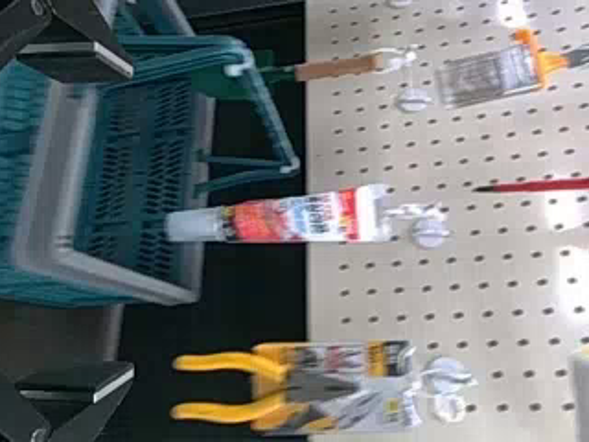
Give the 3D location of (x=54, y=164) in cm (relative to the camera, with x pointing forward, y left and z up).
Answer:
(27.7, 16.0, 3.8)

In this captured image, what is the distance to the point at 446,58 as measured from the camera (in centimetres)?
50.9

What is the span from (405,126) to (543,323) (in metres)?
0.270

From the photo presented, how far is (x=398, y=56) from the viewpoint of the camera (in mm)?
425

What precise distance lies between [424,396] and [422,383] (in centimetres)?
1.2

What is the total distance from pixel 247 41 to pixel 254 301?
0.422 metres

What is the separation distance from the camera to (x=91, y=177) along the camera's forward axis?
0.517 meters

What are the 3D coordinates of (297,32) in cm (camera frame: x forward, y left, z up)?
(63.6, -0.5, 30.2)

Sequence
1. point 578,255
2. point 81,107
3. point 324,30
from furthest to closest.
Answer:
point 324,30 > point 578,255 > point 81,107

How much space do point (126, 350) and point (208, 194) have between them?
0.235m

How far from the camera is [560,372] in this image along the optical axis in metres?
0.367

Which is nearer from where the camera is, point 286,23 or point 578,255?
point 578,255

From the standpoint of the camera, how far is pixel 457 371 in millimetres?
380

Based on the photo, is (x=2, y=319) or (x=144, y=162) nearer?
(x=2, y=319)

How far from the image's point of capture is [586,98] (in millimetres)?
444

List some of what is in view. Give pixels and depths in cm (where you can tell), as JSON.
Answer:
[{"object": "red-and-white tube", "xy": [302, 216], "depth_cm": 37.0}, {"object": "paintbrush", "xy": [486, 76]}, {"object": "teal basket", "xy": [120, 275], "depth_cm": 31.5}, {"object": "wooden-handled trowel", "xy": [332, 69], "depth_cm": 43.1}, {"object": "pegboard", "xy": [516, 284], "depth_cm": 39.9}]

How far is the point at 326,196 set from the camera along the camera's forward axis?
0.374 meters

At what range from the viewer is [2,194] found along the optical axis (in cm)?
29.6
